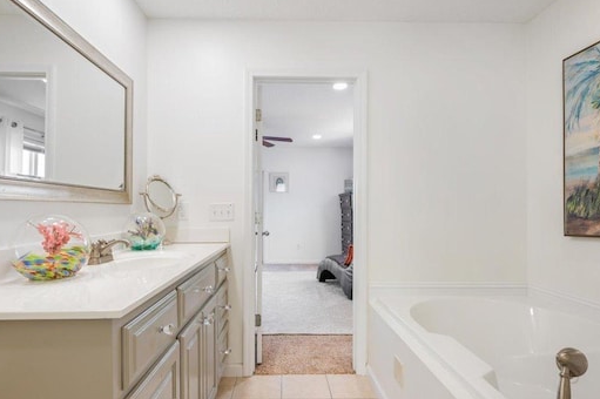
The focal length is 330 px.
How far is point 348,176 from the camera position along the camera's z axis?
6995mm

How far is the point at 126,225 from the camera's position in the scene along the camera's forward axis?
189cm

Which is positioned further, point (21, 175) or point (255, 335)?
point (255, 335)

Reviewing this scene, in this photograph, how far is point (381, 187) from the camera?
2283 mm

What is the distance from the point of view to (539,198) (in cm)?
224

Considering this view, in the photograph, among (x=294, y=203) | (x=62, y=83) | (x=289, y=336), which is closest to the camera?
(x=62, y=83)

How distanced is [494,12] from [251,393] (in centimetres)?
285

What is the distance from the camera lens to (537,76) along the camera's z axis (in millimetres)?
2284

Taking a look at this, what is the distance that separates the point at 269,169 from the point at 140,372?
6125 mm

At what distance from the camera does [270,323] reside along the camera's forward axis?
3.20 meters

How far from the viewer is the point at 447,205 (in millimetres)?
2313

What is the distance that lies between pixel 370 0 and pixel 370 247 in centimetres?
154

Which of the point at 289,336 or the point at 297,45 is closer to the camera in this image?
the point at 297,45

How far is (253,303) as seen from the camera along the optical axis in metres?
2.23

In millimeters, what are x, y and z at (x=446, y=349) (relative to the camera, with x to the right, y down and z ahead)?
(606, 624, 1378)

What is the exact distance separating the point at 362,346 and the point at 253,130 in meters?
1.63

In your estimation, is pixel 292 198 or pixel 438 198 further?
pixel 292 198

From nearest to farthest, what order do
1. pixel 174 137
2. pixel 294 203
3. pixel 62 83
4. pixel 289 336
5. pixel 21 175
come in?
1. pixel 21 175
2. pixel 62 83
3. pixel 174 137
4. pixel 289 336
5. pixel 294 203

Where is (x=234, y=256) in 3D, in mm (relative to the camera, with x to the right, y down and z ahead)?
(-447, 389, 2227)

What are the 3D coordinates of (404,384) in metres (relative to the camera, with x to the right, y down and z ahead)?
(0.49, 0.87, 1.54)

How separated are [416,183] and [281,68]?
1192 millimetres

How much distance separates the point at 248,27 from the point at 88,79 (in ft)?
3.69

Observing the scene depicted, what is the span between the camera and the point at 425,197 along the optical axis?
230 cm
